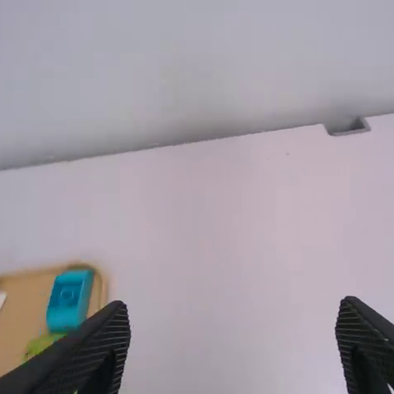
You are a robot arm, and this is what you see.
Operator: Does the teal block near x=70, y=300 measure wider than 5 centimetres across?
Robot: No
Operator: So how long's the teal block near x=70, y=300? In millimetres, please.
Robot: 61 millimetres.
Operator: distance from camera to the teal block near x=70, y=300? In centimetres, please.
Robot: It's 31.3 centimetres away.
